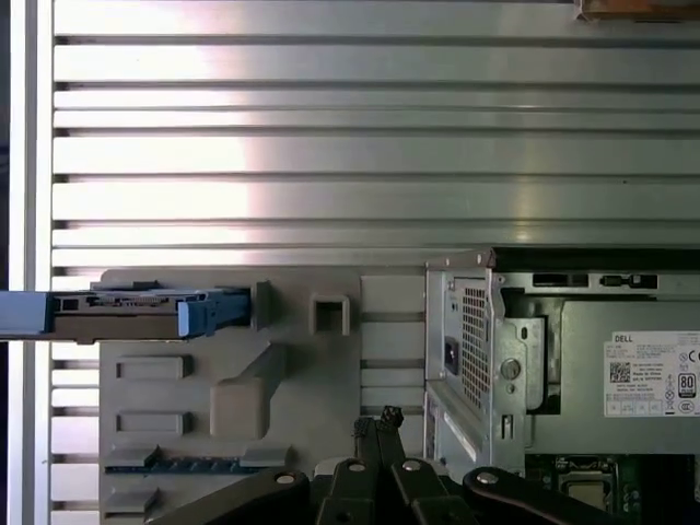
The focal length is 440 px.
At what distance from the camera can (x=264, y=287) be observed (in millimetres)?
345

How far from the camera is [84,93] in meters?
0.37

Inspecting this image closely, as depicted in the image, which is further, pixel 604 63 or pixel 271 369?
pixel 604 63

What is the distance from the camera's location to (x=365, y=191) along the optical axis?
0.37 metres

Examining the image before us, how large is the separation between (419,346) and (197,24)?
335mm

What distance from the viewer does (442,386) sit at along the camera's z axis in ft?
1.10

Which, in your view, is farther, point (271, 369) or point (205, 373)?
point (205, 373)

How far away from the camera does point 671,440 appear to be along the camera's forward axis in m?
0.21

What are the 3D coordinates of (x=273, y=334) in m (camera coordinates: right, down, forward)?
(-0.062, 0.055, 0.362)

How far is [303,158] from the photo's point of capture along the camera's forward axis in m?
0.37

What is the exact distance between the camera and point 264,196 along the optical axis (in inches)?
14.53

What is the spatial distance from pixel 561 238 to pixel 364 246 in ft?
0.56

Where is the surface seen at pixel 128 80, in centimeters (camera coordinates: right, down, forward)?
(-18.9, -16.2, 37.0)

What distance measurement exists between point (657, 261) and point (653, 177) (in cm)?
22.2

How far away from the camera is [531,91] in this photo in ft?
1.22

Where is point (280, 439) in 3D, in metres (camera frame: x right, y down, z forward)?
(-0.057, 0.142, 0.361)

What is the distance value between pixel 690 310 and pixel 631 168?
0.21 metres

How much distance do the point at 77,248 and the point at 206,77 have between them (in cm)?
18.4

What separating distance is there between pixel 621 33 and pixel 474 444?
374 mm

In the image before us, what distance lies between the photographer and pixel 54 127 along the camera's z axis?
0.37m

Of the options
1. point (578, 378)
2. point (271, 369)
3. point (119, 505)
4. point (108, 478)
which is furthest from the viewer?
point (108, 478)

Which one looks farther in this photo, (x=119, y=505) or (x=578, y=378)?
(x=119, y=505)

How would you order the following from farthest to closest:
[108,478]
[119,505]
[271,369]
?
[108,478] → [119,505] → [271,369]
